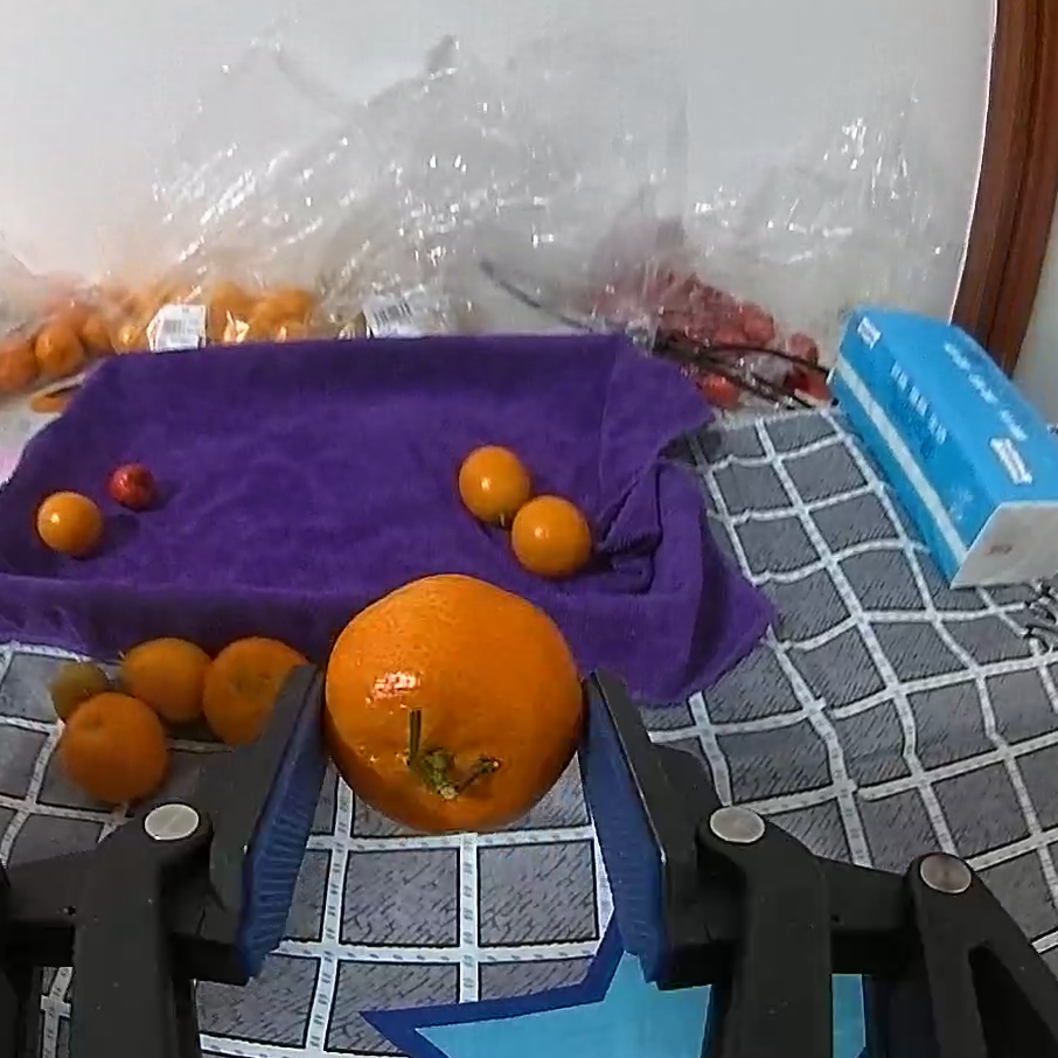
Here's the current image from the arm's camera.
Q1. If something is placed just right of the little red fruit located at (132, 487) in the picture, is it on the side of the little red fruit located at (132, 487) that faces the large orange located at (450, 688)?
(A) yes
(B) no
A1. A

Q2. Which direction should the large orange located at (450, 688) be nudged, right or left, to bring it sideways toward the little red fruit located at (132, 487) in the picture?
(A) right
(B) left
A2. B

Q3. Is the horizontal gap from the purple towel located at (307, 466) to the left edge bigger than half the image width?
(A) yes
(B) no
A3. B

